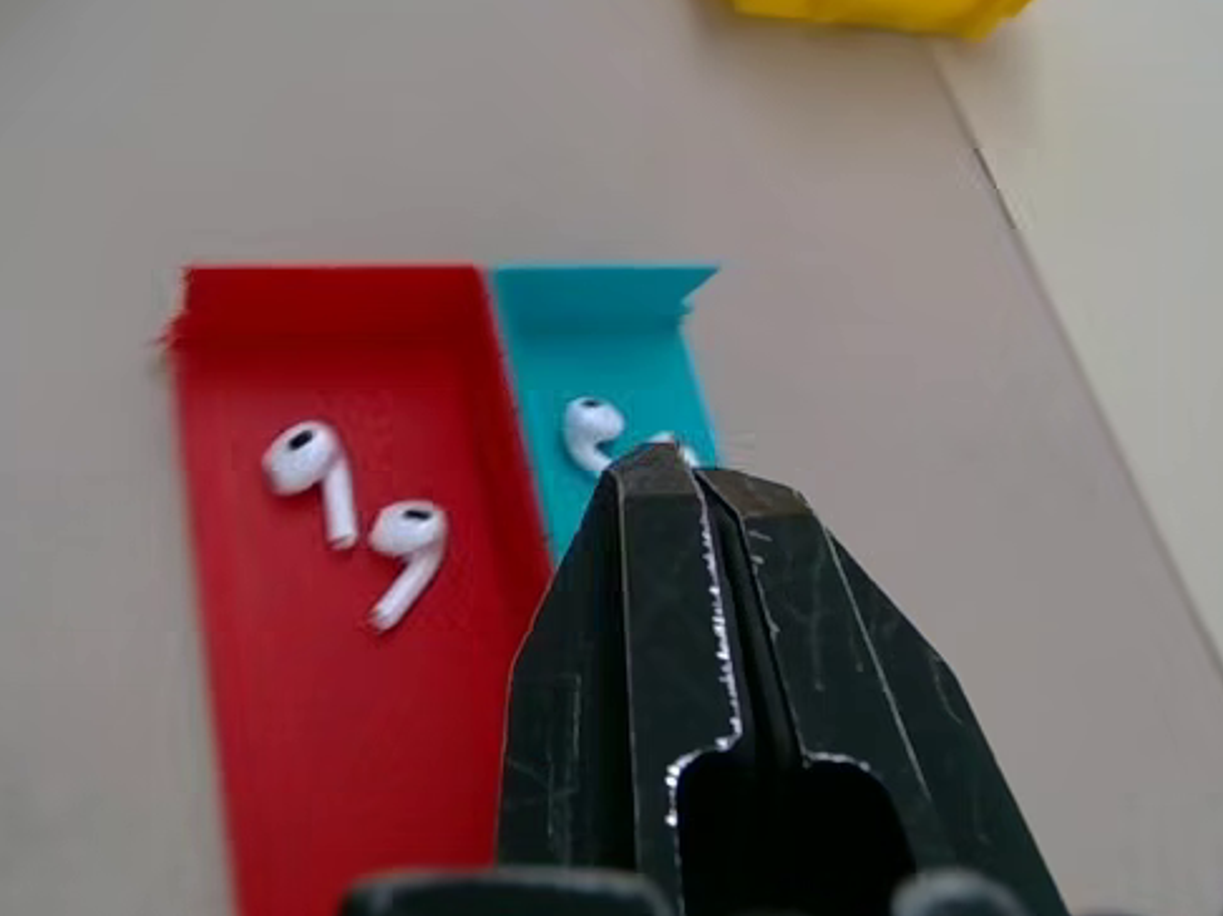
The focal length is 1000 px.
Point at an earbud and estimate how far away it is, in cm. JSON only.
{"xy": [300, 461], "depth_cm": 23.7}
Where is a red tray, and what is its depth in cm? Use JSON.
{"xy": [358, 733], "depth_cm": 22.8}
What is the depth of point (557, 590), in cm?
7.2
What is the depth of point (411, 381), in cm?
27.1
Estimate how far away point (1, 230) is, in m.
0.248
